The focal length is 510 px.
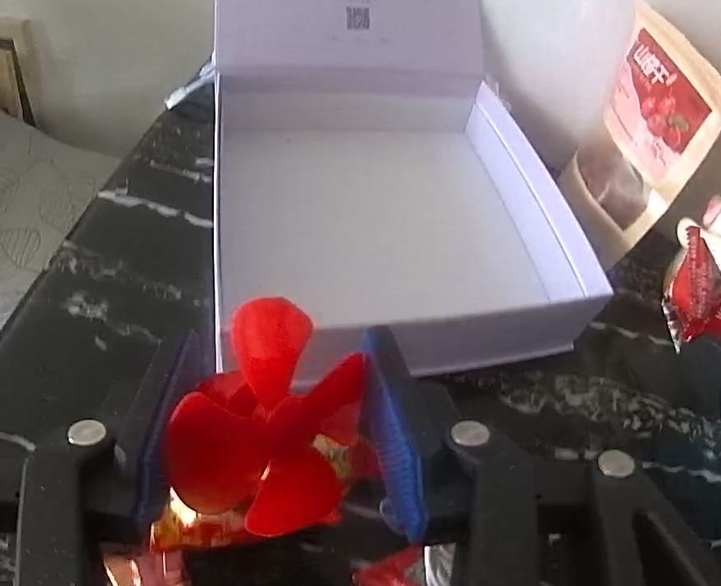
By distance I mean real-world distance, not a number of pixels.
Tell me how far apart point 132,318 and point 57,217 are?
49.2cm

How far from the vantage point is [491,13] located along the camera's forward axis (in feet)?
1.239

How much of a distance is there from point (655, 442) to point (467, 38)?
341mm

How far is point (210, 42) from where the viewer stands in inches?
24.98

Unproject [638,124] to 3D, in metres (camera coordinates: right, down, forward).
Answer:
(0.187, -0.098, 0.281)

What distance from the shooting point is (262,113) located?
370 millimetres

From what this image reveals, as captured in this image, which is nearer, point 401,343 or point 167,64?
point 401,343

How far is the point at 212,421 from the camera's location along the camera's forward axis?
90 mm

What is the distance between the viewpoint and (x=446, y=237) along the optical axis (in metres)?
0.351

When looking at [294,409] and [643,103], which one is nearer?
[294,409]

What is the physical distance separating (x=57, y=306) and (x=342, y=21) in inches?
11.49

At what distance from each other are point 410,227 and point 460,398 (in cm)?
12.8

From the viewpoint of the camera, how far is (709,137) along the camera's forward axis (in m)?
0.232

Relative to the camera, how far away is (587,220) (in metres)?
0.337

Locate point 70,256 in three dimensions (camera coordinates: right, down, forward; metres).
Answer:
(-0.186, -0.018, 0.286)

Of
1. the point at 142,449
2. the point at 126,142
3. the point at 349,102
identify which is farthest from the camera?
the point at 126,142

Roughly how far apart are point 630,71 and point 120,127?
0.807 m

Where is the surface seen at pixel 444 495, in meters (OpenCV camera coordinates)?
(0.015, 0.034, 0.078)

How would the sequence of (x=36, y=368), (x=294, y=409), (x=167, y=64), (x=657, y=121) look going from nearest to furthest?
(x=294, y=409) → (x=36, y=368) → (x=657, y=121) → (x=167, y=64)

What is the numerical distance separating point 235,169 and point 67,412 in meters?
0.211

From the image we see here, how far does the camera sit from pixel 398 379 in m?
0.102

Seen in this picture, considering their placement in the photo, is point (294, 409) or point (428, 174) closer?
point (294, 409)

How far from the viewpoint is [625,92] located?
0.975ft
